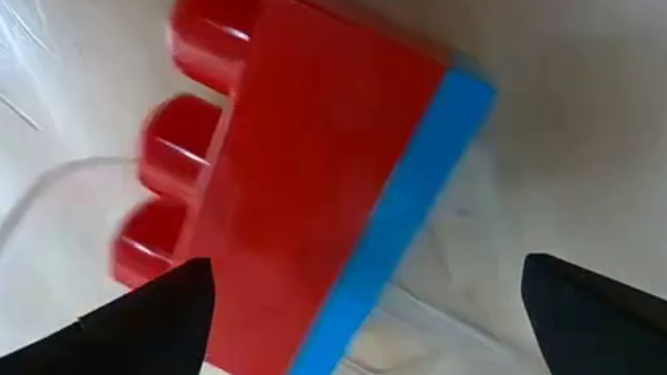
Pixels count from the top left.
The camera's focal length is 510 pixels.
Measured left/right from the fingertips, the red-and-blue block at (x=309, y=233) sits 0.014 m left.
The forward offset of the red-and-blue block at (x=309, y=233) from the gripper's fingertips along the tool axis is 0.010 m.
